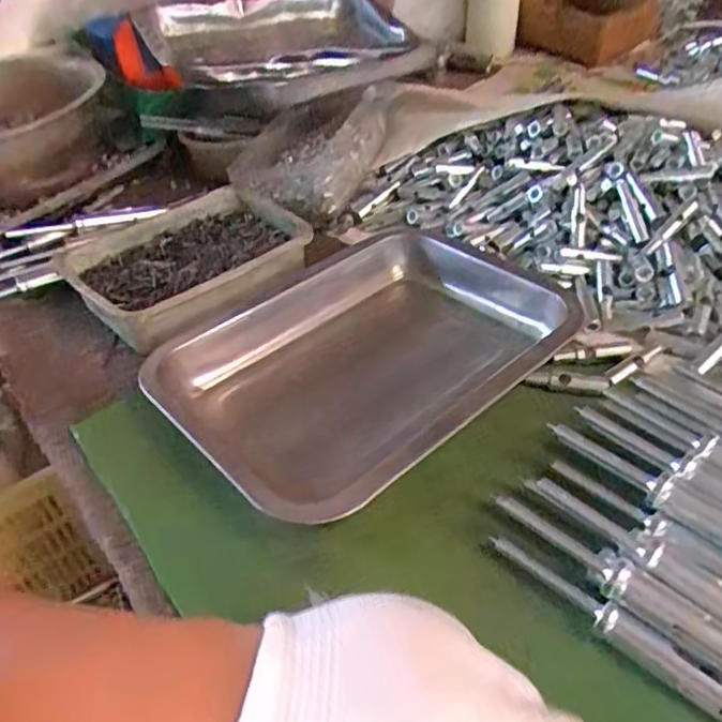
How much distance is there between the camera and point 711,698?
267 mm

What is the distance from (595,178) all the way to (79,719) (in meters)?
0.484

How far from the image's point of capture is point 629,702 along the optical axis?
0.931 feet

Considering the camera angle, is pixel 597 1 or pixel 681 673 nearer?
pixel 681 673

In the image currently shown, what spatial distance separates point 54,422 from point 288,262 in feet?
0.673

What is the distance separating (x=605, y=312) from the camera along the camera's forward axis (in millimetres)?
456

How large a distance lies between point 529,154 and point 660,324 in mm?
192

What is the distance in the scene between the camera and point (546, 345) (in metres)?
0.404

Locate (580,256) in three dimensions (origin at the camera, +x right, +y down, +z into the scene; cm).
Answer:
(16.2, -7.7, 47.7)

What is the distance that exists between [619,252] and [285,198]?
29.2cm

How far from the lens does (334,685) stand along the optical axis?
18.6 cm

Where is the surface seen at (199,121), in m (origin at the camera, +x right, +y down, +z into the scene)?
(-0.166, -0.246, 0.662)

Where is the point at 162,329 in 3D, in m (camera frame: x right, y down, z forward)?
(-0.146, -0.023, 0.473)

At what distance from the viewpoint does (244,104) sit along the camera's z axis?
60.0 centimetres

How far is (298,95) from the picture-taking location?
60.2cm

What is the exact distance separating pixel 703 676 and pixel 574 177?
0.367 m

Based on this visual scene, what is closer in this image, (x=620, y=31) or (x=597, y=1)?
(x=620, y=31)

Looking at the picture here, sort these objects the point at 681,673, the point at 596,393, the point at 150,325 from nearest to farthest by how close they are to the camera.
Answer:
1. the point at 681,673
2. the point at 596,393
3. the point at 150,325

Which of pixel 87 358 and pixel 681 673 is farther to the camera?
pixel 87 358

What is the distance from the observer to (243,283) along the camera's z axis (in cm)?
48.3

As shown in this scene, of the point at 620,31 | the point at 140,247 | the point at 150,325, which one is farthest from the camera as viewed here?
the point at 620,31

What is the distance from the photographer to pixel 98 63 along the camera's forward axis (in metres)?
0.659

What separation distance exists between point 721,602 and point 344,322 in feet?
0.993
